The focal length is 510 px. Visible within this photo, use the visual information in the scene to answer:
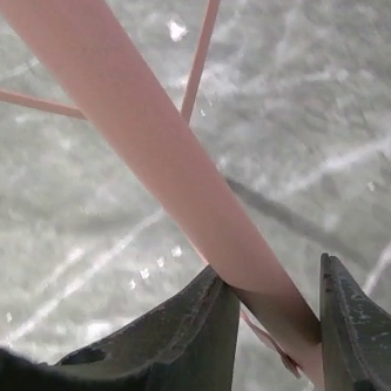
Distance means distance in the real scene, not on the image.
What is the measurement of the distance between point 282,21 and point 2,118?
176 mm

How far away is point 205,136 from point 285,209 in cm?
6.4

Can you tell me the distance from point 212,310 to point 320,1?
0.881ft

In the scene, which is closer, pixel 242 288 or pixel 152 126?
pixel 152 126

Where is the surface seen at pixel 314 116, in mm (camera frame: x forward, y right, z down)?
(296, 71, -47)

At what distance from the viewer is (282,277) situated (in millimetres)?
122

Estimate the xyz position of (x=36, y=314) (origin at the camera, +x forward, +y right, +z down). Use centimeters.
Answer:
(29.5, -8.3, 6.4)

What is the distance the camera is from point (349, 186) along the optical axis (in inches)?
11.11

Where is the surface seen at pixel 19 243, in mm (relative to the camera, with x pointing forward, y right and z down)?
(306, -95, 27)

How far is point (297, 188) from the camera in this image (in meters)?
0.287

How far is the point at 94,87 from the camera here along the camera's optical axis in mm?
91

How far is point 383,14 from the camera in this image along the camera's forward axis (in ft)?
0.999

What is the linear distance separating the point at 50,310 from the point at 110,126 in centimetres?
22.1

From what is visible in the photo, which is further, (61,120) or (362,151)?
(61,120)

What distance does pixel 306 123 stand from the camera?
29.6 centimetres

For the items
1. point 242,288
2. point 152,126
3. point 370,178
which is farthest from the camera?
point 370,178

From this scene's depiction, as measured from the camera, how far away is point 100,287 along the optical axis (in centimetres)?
29.3

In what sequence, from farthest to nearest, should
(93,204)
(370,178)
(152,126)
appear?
(93,204) → (370,178) → (152,126)

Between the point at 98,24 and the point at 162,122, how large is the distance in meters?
0.020

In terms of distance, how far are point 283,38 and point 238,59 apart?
0.032 metres

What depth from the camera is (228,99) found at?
1.007 feet

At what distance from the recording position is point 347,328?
0.085 metres

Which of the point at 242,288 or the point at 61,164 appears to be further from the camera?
the point at 61,164
